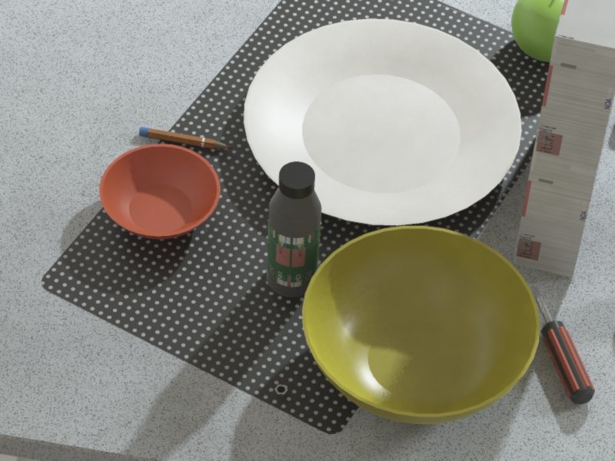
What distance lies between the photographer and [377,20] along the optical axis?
6.476 ft

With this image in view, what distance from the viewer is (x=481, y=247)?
175.5cm

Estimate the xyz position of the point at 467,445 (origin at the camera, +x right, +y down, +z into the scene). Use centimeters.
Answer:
(13.2, 17.7, 170.2)

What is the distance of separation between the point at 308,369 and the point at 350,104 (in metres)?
0.302

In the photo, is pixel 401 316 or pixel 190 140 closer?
pixel 401 316

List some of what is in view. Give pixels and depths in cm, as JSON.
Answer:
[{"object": "plate", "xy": [384, 120], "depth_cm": 192.1}]

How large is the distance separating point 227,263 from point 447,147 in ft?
0.795

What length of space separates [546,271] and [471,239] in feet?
0.324

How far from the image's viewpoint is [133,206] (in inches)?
72.60

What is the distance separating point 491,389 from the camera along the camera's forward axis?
1710 millimetres

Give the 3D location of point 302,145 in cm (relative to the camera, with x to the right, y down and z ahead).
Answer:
(-0.5, -7.8, 189.6)

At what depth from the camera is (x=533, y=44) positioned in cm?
194.3

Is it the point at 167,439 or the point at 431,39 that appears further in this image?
the point at 431,39

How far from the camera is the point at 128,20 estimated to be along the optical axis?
6.549 ft

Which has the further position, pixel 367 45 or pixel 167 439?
pixel 367 45

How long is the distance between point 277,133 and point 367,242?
0.609ft

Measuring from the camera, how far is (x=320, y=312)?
173.6 centimetres

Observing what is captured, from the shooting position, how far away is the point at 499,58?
1982 mm
